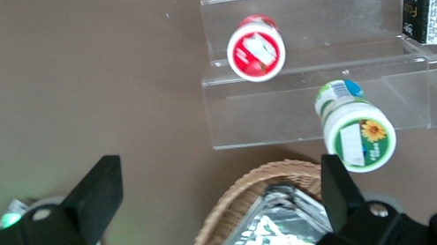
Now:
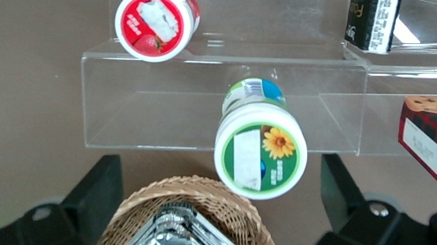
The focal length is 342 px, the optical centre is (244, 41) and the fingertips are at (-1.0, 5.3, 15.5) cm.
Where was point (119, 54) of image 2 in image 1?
[231, 78]
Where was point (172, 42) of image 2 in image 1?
[273, 64]
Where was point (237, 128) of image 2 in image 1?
[341, 124]
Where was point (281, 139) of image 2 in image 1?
[375, 128]
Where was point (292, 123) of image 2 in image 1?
[381, 115]
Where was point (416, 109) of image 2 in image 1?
out of view
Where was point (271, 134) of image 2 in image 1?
[367, 125]
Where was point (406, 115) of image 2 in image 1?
out of view
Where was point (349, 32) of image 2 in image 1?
[406, 28]
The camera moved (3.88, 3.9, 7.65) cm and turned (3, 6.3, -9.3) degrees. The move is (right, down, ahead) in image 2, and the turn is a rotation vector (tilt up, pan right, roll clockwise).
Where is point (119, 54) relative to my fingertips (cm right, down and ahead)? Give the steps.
Same point in image 1: (231, 78)
Lens distortion: small
Corrected for the turn = (231, 78) rotated by (-3, -6.3, 9.3) degrees = (186, 91)
Disparity in x = 186 - 119 = 67 px
Pixels from centre = 186 - 244 = -58 px
Depth = (focal length * move right - pixels from centre * move ahead) / disparity = (342 * 3.88 - (-58) * 7.65) / 67 = (1326.96 - (-443.7)) / 67 = 1770.66 / 67 = 26.4 cm
Right of the camera = (x - centre x) * depth / focal length = (119 - 244) * 26.4 / 342 = -9.6 cm
Down from the camera = (y - centre y) * depth / focal length = (54 - 41) * 26.4 / 342 = 1.0 cm
Offset = (right, down, depth) - fingertips = (-9.6, 1.0, 26.4) - (-1.0, 5.3, 15.5) = (-8.6, -4.3, 10.9) cm
If I closed now, would that point be between the fingertips? no
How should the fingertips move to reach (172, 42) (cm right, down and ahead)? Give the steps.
Same point in image 1: (273, 64)
Lens distortion: small
Corrected for the turn = (273, 64) rotated by (-3, -6.3, 9.3) degrees = (230, 83)
Disparity in x = 230 - 172 = 58 px
Pixels from centre = 230 - 244 = -14 px
Depth = (focal length * move right - pixels from centre * move ahead) / disparity = (342 * 3.88 - (-14) * 7.65) / 58 = (1326.96 - (-107.1)) / 58 = 1434.06 / 58 = 24.7 cm
Right of the camera = (x - centre x) * depth / focal length = (172 - 244) * 24.7 / 342 = -5.2 cm
Down from the camera = (y - centre y) * depth / focal length = (42 - 41) * 24.7 / 342 = 0.1 cm
Offset = (right, down, depth) - fingertips = (-5.2, 0.1, 24.7) - (-1.0, 5.3, 15.5) = (-4.2, -5.2, 9.2) cm
If I closed now, would that point be between the fingertips? no
